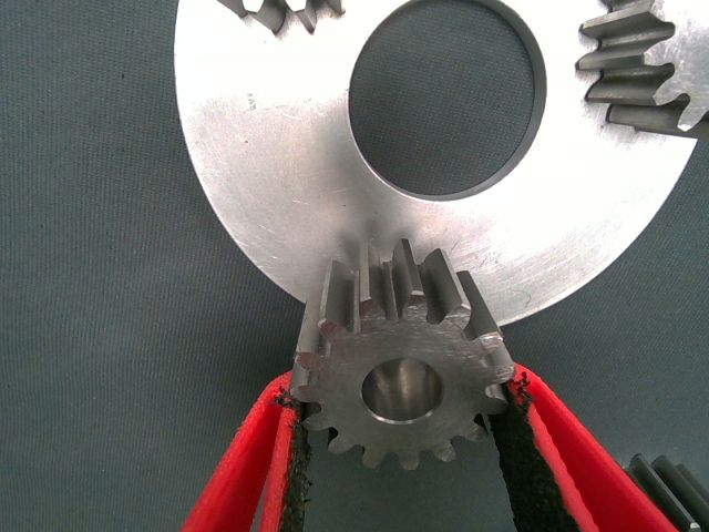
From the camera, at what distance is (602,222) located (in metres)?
0.12

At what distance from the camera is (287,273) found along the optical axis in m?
0.12

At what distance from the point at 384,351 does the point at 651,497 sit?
0.14 meters

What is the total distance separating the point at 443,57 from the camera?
0.11 m

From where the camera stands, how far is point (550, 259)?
0.12m

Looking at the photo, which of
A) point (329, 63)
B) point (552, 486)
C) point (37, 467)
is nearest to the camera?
point (552, 486)

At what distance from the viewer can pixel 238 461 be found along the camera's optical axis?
0.07m

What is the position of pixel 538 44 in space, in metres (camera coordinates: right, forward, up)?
(0.043, 0.102, 0.052)

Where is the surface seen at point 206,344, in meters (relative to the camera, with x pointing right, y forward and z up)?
(-0.051, 0.139, -0.027)

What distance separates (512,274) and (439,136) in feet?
0.15

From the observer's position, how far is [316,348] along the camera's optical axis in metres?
0.08

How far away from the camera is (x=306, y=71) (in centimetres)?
10.3

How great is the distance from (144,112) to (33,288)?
0.07 meters

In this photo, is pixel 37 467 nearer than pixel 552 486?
No

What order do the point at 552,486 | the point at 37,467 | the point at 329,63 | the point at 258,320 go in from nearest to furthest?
the point at 552,486 → the point at 329,63 → the point at 258,320 → the point at 37,467

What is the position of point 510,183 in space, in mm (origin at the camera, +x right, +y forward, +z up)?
(40, 115, 21)

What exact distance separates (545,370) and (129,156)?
148 mm

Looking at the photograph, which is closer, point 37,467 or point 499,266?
point 499,266

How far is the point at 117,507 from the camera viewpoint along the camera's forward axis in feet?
0.54

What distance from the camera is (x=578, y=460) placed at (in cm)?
6.7

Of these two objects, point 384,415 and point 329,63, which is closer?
point 384,415

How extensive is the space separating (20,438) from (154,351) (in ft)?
0.21

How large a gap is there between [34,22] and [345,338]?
0.11 m
